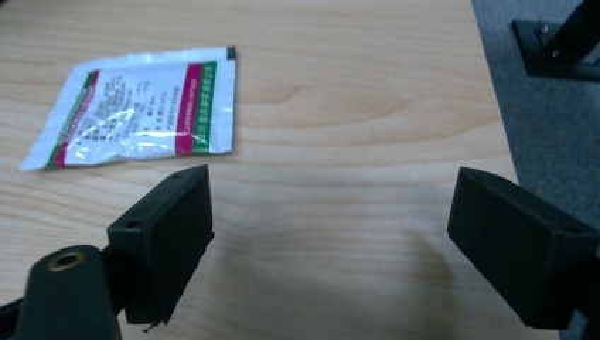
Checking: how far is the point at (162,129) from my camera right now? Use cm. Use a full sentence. The estimated depth of the point at (162,129) from the camera is 12.9 centimetres.
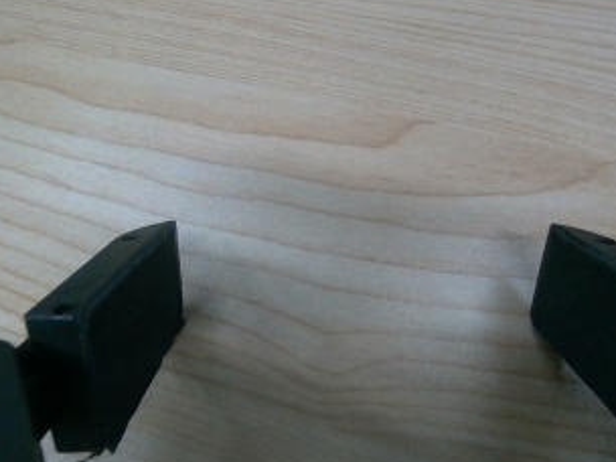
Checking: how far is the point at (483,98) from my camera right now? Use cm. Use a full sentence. The estimated depth of the point at (483,98) from the camera is 13.1 centimetres.
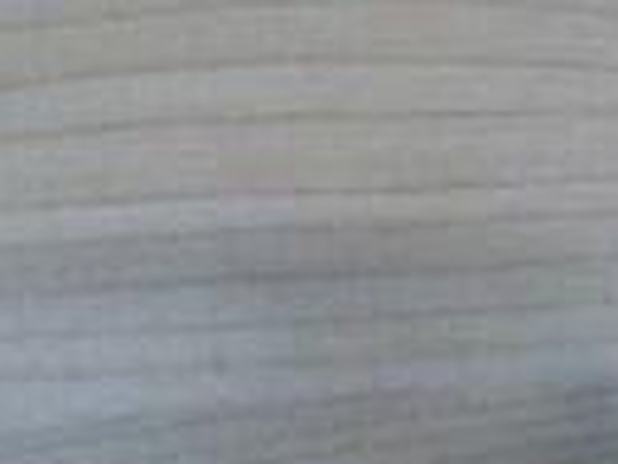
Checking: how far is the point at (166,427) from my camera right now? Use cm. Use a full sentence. The estimated depth of the point at (166,427) from the camera is 10.4 centimetres.
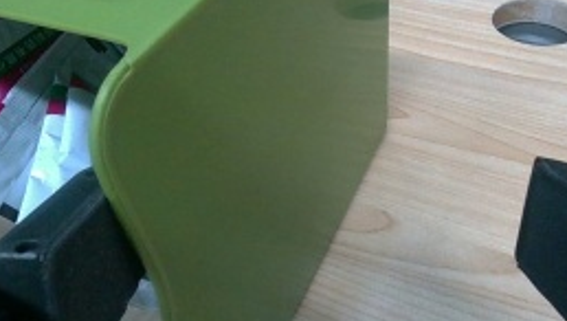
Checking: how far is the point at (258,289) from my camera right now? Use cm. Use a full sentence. The estimated depth of the point at (258,289) from the camera is 13.8 centimetres.
